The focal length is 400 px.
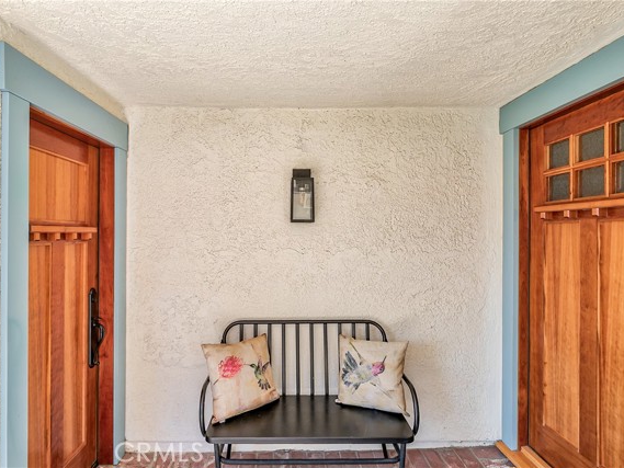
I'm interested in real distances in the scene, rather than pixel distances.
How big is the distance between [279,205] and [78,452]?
197 cm

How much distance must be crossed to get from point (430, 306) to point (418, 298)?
101mm

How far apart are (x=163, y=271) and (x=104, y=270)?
373mm

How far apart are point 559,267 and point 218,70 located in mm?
2275

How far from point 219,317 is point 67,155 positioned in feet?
4.55

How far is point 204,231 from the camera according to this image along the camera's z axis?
280 cm

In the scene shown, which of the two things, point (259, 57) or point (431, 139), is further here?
point (431, 139)

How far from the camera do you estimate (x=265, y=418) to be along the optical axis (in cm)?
236

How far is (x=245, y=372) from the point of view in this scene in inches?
96.1

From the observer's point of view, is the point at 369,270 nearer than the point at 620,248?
No

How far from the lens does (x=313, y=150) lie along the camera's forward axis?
284cm

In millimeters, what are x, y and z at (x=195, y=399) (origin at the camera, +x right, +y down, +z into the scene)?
(-820, 1166, 2811)

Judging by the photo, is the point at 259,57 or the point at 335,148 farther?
the point at 335,148

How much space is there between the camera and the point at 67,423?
7.46ft

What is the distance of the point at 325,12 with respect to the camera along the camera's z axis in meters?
1.60

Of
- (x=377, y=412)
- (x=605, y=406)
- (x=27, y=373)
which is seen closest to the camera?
(x=27, y=373)

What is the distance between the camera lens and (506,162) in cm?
283

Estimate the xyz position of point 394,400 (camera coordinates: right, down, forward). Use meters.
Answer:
(0.49, 1.00, 2.43)

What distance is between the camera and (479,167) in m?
2.89

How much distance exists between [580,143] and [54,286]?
2.99 m

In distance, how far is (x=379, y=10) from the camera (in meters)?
1.59

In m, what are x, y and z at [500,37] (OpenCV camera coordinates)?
(0.86, -0.90, 1.86)

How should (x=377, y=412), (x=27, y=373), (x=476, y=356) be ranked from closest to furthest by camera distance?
(x=27, y=373), (x=377, y=412), (x=476, y=356)
